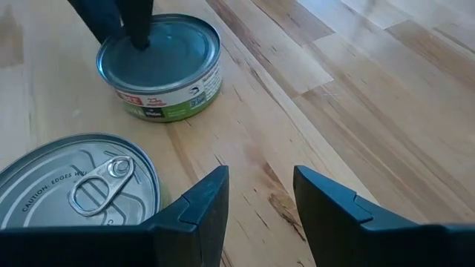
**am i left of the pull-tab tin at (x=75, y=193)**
no

